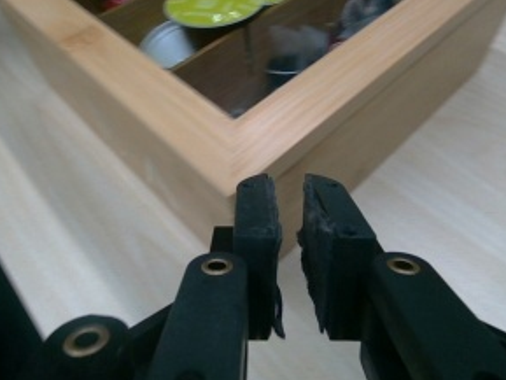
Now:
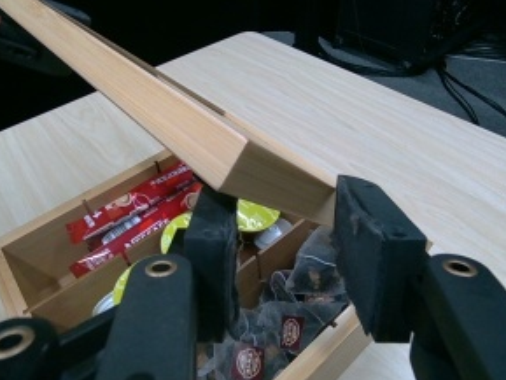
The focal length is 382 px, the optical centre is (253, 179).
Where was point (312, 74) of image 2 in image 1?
out of view
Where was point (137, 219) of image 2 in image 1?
out of view
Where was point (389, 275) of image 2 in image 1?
on the gripper
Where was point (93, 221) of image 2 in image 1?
out of view
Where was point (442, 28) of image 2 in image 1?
out of view
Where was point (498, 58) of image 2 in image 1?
out of view
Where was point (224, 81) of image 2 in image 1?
out of view
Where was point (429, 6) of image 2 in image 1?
out of view
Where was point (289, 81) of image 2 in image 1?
out of view
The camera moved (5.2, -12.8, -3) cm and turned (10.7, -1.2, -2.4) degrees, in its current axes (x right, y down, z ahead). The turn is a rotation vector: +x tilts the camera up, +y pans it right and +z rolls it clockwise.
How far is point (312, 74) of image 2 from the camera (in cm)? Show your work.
Match in image 1: out of view, so can't triangulate
Depth by eye ≈ 59.5 cm
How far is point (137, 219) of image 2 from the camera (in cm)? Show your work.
Match in image 1: out of view, so can't triangulate
Depth by eye ≈ 30.6 cm
